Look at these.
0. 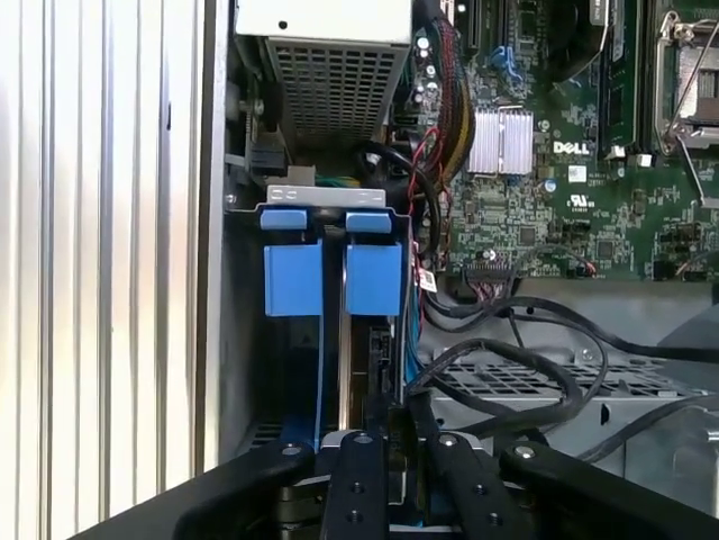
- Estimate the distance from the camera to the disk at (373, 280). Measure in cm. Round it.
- 17 cm.
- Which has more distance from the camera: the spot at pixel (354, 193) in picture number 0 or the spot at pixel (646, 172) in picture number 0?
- The spot at pixel (646, 172) in picture number 0.
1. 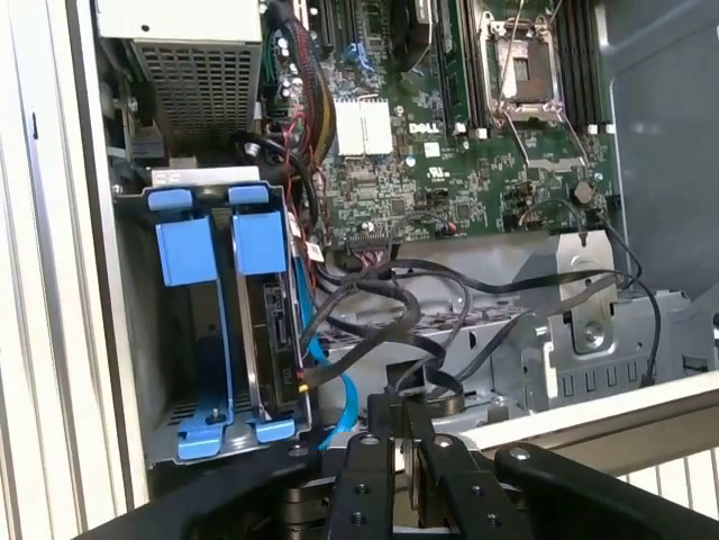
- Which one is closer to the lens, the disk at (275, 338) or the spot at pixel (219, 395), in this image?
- The disk at (275, 338).
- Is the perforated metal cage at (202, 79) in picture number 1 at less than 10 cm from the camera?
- No.
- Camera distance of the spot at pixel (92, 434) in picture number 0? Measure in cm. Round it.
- 30 cm.
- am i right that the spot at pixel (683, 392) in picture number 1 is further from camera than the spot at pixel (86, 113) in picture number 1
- Yes.
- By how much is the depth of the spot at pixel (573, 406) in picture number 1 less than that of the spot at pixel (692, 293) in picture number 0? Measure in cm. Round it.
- 10 cm.
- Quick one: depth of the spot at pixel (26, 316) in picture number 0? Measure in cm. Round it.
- 30 cm.
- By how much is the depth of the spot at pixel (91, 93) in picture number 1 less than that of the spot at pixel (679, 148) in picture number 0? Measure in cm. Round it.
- 15 cm.
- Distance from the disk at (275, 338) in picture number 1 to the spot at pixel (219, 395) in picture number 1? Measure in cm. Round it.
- 9 cm.
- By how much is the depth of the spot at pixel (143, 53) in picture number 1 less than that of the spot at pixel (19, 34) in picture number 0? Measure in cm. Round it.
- 11 cm.
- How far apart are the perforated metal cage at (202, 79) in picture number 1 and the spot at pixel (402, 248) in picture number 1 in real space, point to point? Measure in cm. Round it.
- 21 cm.
